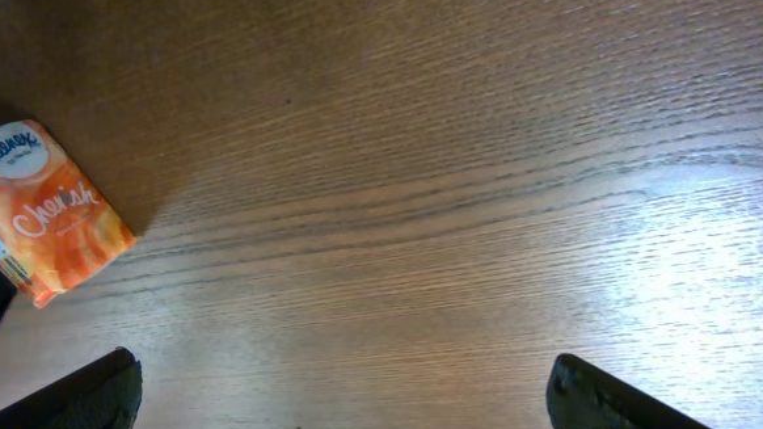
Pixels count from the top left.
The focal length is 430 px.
tcp to the crinkly orange-white packet at pixel (x=15, y=193) along the approach axis, how far
Measure in metres. Use a full sentence.
Looking down the gripper's axis, the fingertips are behind the crinkly orange-white packet at pixel (x=15, y=193) by 0.102 m.

To point the jaws dead-on at the crinkly orange-white packet at pixel (x=15, y=193), how much should they move horizontally and vertically in the end effector's frame, in metres? Use a full sentence.
The gripper is lined up with the crinkly orange-white packet at pixel (x=15, y=193) once it moves 0.146 m to the left and 0.004 m up.

